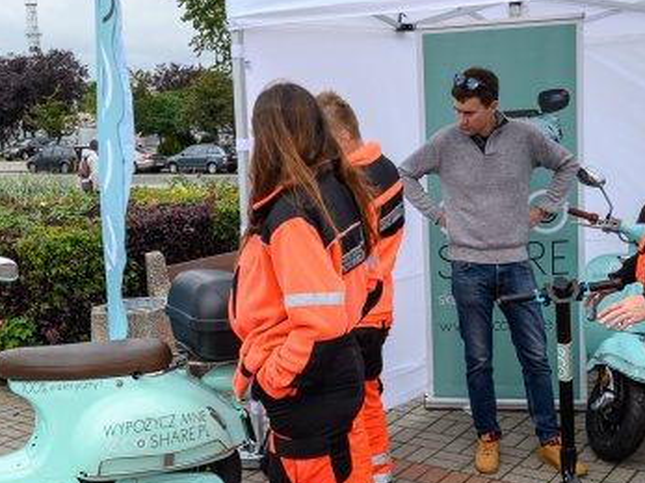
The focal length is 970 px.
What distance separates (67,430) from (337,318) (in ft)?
5.19

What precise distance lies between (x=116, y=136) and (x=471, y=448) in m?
2.49

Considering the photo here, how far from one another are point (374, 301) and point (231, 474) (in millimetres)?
988

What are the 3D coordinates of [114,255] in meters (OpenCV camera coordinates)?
(-1.09, 0.07, 5.03)

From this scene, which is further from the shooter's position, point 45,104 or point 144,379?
point 45,104

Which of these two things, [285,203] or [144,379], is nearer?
[285,203]

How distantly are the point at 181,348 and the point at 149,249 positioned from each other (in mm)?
3507

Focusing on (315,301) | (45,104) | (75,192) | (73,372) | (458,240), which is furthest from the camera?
(45,104)

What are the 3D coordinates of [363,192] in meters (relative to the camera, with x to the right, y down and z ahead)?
(0.12, -0.15, 2.96)

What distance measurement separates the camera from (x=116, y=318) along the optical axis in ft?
16.3

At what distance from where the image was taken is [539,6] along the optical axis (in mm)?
6457

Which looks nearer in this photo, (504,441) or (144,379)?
(144,379)

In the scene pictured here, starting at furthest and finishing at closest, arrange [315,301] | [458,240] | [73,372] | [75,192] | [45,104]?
1. [45,104]
2. [75,192]
3. [458,240]
4. [73,372]
5. [315,301]

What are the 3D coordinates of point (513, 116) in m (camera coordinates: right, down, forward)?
(1.05, -0.69, 5.42)

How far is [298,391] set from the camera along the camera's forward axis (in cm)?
276

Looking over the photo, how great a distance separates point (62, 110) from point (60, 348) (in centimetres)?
5287

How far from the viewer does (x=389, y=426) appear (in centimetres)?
559

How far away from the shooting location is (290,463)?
9.32ft

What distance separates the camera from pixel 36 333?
657 centimetres

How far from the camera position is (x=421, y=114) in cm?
554

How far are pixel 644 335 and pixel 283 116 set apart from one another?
9.44ft

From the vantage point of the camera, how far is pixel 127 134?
504 centimetres

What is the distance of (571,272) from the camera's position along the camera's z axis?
549 cm
